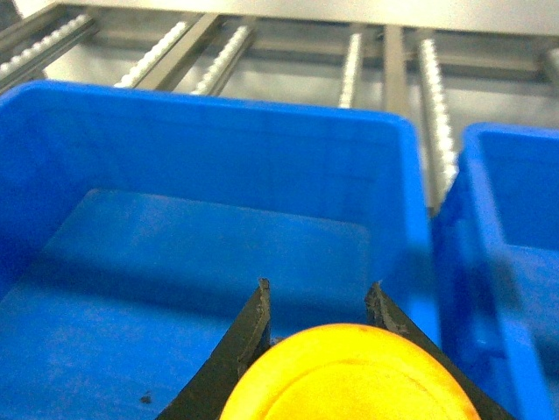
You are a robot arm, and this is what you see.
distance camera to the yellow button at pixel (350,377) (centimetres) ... 6
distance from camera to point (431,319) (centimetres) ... 20
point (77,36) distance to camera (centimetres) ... 94
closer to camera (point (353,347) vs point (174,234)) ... point (353,347)
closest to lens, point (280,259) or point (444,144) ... point (280,259)
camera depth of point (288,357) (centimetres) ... 6
